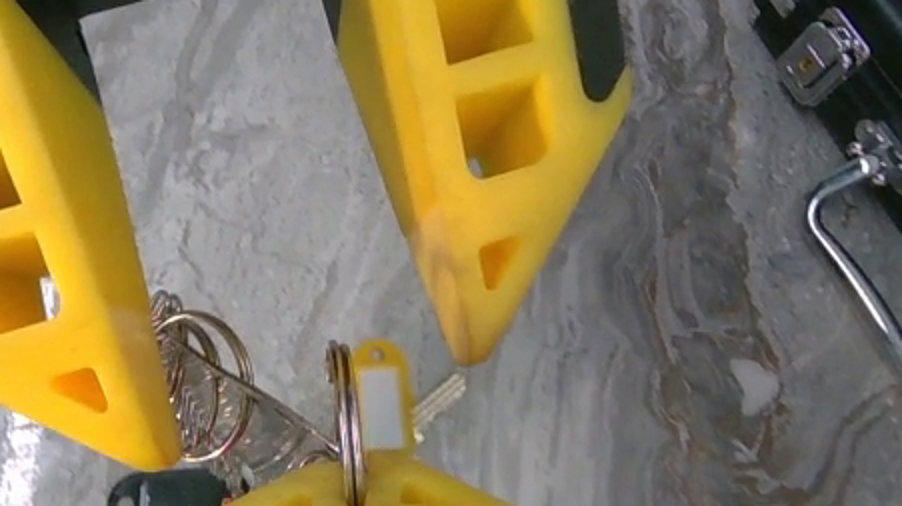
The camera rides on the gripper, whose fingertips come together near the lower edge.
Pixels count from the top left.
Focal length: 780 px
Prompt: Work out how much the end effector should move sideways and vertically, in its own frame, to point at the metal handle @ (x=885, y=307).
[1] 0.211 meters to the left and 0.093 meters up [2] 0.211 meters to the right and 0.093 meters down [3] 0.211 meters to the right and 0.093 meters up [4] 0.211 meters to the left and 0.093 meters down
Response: [2] 0.211 meters to the right and 0.093 meters down

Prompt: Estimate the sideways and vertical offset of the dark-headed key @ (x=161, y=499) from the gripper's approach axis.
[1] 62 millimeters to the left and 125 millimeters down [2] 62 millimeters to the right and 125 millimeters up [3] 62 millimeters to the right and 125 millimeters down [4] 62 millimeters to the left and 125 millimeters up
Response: [1] 62 millimeters to the left and 125 millimeters down

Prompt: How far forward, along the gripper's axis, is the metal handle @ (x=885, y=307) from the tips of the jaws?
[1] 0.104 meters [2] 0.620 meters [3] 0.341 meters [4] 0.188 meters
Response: [4] 0.188 meters

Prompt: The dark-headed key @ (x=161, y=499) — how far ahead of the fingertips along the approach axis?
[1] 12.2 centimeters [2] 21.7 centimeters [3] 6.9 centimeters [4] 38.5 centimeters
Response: [1] 12.2 centimeters

